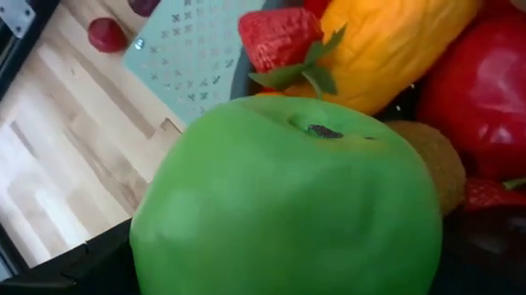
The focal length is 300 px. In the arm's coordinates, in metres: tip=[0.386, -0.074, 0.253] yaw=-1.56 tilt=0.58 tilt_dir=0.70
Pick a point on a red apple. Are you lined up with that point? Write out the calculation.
Red apple: at (489, 92)
Where the gripper would land: (271, 219)
Offset right in the image: about 0.079 m
Offset up in the image: about 0.048 m
Image right, in the arm's axes = (cos(yaw), sin(yaw)) = (cos(-1.56), sin(-1.56)) = (0.011, -1.000)
Image up, in the arm's axes = (-sin(yaw), cos(yaw)) = (1.000, 0.011)
Move = offset right * image right + offset up * image up = 0.079 * (0.011, -1.000) + 0.048 * (1.000, 0.011) = (0.049, -0.078) m
Target = tip + move = (0.386, -0.074) + (0.049, -0.078) = (0.435, -0.152) m
Length of the move = sqrt(0.049^2 + (-0.078)^2) = 0.092 m
Lined up (within 0.02 m)? 0.092 >= 0.02, so no
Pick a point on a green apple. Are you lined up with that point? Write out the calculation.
Green apple: at (286, 211)
Where the gripper would land: (271, 219)
Offset right in the image: about 0.018 m
Offset up in the image: about 0.006 m
Image right, in the arm's axes = (cos(yaw), sin(yaw)) = (cos(-1.56), sin(-1.56)) = (0.011, -1.000)
Image up, in the arm's axes = (-sin(yaw), cos(yaw)) = (1.000, 0.011)
Move = offset right * image right + offset up * image up = 0.018 * (0.011, -1.000) + 0.006 * (1.000, 0.011) = (0.006, -0.018) m
Target = tip + move = (0.386, -0.074) + (0.006, -0.018) = (0.392, -0.092) m
Length of the move = sqrt(0.006^2 + (-0.018)^2) = 0.019 m
Lined up (within 0.02 m)? 0.019 < 0.02, so yes
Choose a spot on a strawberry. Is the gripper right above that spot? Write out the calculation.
Strawberry: at (283, 36)
Where the gripper would land: (271, 219)
Offset right in the image: about 0.007 m
Offset up in the image: about 0.067 m
Image right, in the arm's axes = (cos(yaw), sin(yaw)) = (cos(-1.56), sin(-1.56)) = (0.011, -1.000)
Image up, in the arm's axes = (-sin(yaw), cos(yaw)) = (1.000, 0.011)
Move = offset right * image right + offset up * image up = 0.007 * (0.011, -1.000) + 0.067 * (1.000, 0.011) = (0.067, -0.006) m
Target = tip + move = (0.386, -0.074) + (0.067, -0.006) = (0.453, -0.080) m
Length of the move = sqrt(0.067^2 + (-0.006)^2) = 0.067 m
Lined up (within 0.02 m)? 0.067 >= 0.02, so no
